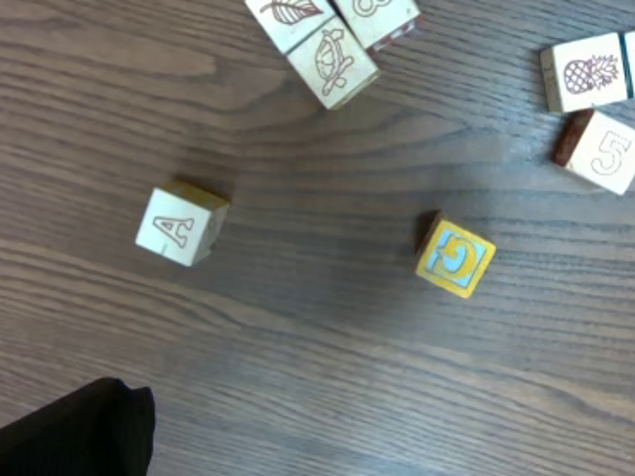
- depth order the spot at (x=620, y=158) vs the spot at (x=320, y=337) - farther: the spot at (x=320, y=337)
- distance camera to the spot at (x=467, y=459): 31.2 centimetres
- the spot at (x=102, y=24) farther than the spot at (x=465, y=243) by: 4.2 centimetres
- the spot at (x=67, y=165) depth: 31.8 centimetres
- the spot at (x=123, y=287) camera distance: 32.7 centimetres
